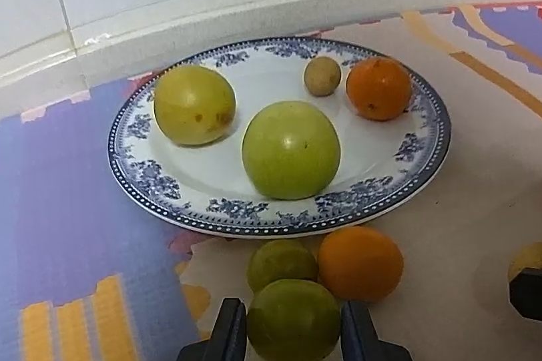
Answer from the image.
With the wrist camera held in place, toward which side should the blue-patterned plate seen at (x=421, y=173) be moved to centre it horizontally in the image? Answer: left
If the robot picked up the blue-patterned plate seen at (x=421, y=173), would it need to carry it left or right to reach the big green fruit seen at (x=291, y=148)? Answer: left
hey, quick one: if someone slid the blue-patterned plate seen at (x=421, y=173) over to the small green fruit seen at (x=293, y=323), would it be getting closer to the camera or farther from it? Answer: closer
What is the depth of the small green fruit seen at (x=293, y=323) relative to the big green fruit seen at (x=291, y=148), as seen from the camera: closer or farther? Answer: closer
